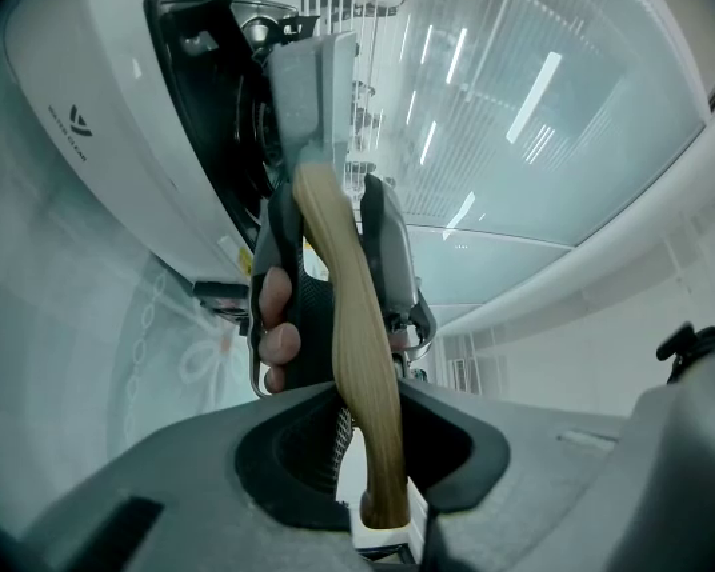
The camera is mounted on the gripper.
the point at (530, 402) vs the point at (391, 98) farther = point at (530, 402)
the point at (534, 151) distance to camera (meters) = 0.44
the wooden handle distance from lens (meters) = 0.09
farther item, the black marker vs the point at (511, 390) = No black marker in this image.
